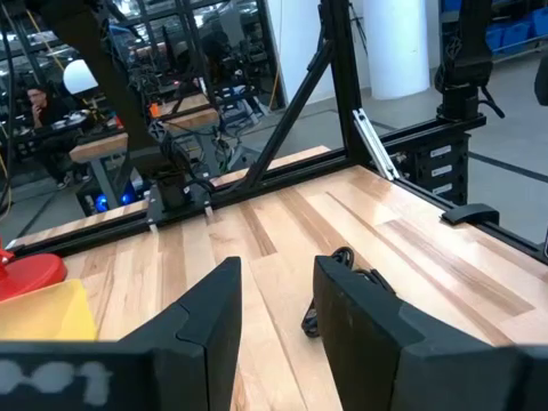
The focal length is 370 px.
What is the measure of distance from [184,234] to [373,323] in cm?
59.2

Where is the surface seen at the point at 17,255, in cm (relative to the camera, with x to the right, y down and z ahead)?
(-49.7, 9.6, 67.5)

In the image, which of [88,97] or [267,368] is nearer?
[267,368]

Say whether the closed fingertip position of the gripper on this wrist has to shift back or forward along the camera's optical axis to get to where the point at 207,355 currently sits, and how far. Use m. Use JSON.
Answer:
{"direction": "back", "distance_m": 0.054}

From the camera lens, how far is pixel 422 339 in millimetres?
62

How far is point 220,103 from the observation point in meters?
2.30

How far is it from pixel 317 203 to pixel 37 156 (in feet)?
12.66

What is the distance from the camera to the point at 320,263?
0.10 m

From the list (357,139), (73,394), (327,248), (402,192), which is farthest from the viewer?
(357,139)

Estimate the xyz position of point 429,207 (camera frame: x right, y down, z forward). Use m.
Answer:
(0.224, 0.003, 0.551)

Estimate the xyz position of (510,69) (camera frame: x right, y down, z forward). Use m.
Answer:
(3.059, -1.768, 5.007)

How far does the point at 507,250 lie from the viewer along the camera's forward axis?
1.404ft

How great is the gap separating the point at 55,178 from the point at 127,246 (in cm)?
369.1

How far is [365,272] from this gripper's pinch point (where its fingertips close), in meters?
0.32

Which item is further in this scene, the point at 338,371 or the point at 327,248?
the point at 327,248

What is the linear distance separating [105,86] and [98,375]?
594mm

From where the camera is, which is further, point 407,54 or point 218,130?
point 407,54

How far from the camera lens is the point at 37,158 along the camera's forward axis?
3588 millimetres

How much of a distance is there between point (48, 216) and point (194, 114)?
2218mm

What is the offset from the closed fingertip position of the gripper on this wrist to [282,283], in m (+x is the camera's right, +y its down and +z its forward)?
(0.008, 0.076, 0.344)

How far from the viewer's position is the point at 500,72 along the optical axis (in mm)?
5027

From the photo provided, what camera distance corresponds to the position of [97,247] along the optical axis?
667 millimetres

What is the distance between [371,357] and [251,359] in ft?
1.02

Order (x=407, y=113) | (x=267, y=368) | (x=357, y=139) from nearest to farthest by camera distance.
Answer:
(x=267, y=368), (x=357, y=139), (x=407, y=113)

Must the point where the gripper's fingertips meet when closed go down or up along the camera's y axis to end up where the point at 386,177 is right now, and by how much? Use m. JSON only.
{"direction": "up", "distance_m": 0.069}

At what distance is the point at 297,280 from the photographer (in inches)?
17.90

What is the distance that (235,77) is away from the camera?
222.1 cm
